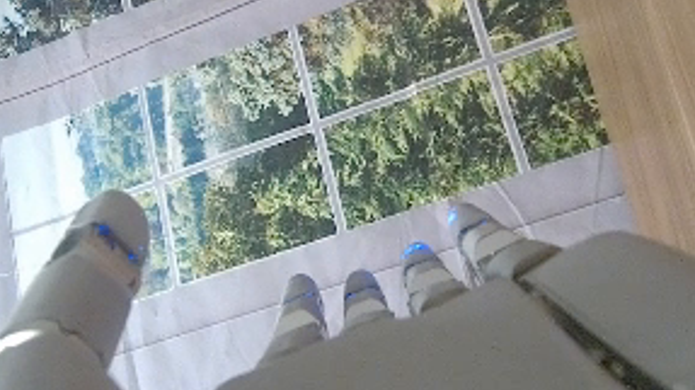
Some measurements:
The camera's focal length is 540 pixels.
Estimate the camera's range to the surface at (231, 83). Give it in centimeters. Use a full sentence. The z-distance from the camera to the surface at (231, 83) is 63.2 cm.
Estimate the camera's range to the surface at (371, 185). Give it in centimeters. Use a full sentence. The z-distance from the camera to the surface at (371, 185) is 58.0 cm.
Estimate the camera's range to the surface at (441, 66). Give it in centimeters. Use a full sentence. The z-distance from the camera to the surface at (441, 66) is 58.4 cm.
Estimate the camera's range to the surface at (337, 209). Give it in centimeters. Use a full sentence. The z-distance from the camera to the surface at (337, 209) is 58.4 cm.
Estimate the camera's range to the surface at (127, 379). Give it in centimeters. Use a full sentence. The z-distance from the camera to the surface at (127, 379) is 59.8 cm.
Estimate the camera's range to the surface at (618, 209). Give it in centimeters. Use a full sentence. The z-distance from the camera to the surface at (618, 209) is 52.9 cm.
